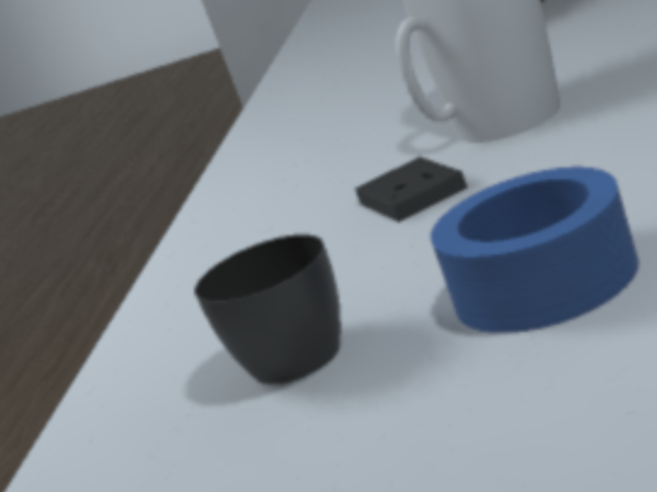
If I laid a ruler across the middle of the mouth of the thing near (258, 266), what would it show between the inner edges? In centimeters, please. 7.7
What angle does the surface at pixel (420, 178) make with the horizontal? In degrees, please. 2
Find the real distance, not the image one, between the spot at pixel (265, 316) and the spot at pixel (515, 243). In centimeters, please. 14.2
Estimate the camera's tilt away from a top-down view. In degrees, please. 70
